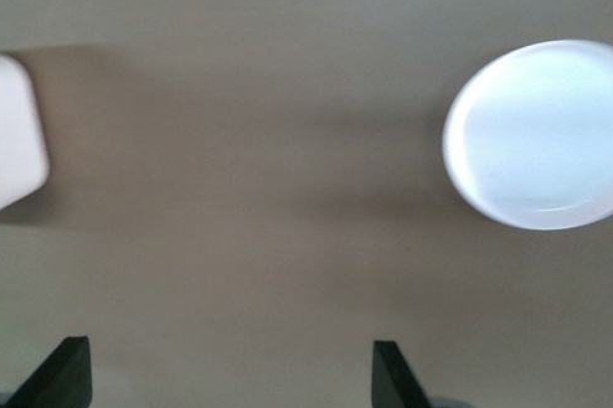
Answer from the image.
relative position of the pale plate at column 559, row 134 wrt fingertips in gripper coords Approximately 29.8 cm to the right, 6.6 cm up and 30.8 cm forward.
